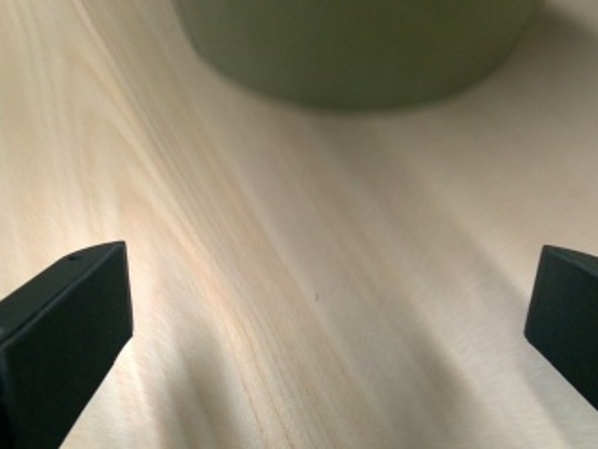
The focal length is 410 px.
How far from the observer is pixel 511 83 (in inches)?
6.72

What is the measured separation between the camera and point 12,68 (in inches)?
6.72

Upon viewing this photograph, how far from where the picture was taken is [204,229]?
133 mm

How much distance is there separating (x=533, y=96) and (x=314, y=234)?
111 mm

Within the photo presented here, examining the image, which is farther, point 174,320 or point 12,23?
point 12,23

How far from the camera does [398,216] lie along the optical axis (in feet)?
0.450

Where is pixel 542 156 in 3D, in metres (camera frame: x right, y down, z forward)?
(0.090, -0.025, 0.151)

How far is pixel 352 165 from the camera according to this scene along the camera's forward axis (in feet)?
0.487

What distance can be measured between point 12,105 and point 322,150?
0.127 metres

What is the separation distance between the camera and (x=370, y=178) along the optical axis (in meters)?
0.146

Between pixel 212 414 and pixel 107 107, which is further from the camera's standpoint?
pixel 107 107

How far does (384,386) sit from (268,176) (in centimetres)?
7.8

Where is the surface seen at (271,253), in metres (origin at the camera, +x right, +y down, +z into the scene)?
(-0.009, 0.009, 0.130)

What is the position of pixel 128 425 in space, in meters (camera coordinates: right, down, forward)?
(-0.045, 0.053, 0.105)

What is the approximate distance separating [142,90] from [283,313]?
0.360 feet

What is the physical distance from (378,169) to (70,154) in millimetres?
114

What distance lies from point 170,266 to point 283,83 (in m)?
0.080

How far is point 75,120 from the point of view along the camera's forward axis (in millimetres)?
156

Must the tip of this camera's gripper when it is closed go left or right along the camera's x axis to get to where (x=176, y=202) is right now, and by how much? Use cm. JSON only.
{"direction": "left", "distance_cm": 4.7}

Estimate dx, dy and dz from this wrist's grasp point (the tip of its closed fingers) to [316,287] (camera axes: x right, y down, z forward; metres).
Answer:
(0.000, 0.013, 0.011)

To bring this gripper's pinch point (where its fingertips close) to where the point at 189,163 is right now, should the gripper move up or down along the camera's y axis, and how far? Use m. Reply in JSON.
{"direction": "up", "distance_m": 0.028}

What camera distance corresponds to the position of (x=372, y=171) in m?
0.147

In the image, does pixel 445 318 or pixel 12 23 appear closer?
pixel 445 318

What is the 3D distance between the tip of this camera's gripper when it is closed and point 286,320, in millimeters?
24

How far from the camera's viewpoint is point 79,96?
0.162 m
